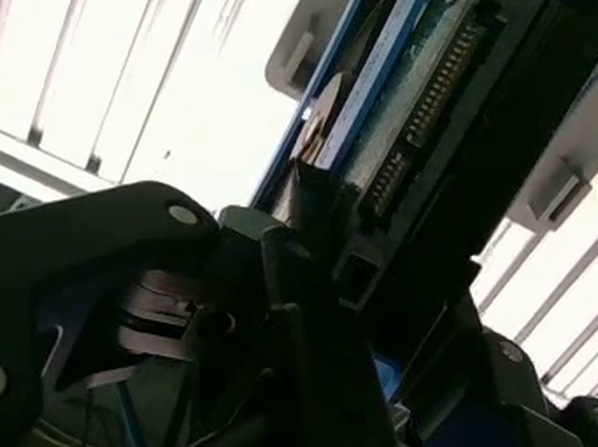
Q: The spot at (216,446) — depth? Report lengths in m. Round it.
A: 0.08
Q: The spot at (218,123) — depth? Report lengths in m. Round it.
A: 0.44
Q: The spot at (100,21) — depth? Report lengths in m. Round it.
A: 0.42
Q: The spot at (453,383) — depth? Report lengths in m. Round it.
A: 0.12
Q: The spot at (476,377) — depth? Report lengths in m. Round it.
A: 0.12
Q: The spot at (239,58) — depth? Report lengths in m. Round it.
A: 0.43
